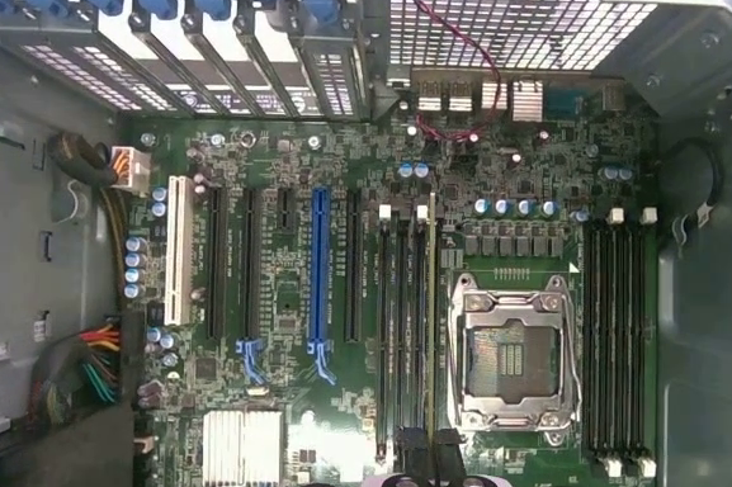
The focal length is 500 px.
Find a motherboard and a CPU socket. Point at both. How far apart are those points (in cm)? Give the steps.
Motherboard: pixel (345, 284), depth ≈ 30.1 cm
CPU socket: pixel (514, 379), depth ≈ 30.1 cm
Offset across the image ≈ 11.7 cm
Depth offset = 30.1 - 30.1 = 0.0 cm
Distance = sqrt(offset across the image^2 + depth offset^2) = sqrt(11.7^2 + 0.0^2) = 11.7 cm
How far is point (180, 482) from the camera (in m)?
0.295
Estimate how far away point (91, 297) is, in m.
0.275
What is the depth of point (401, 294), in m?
0.302
